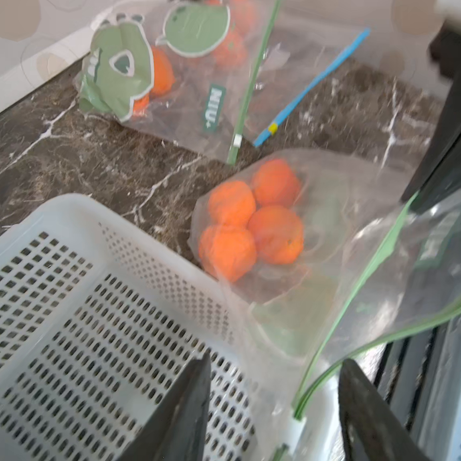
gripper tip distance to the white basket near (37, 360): 35 centimeters.
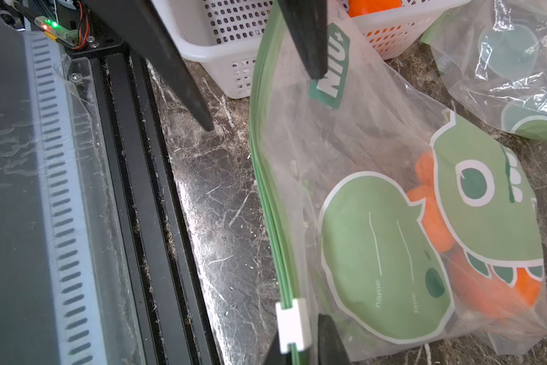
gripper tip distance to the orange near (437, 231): 15 centimeters.
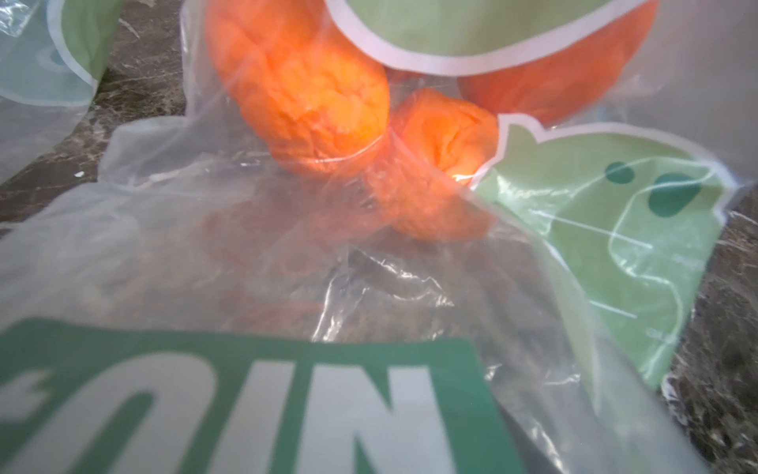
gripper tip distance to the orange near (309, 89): 10 centimeters.
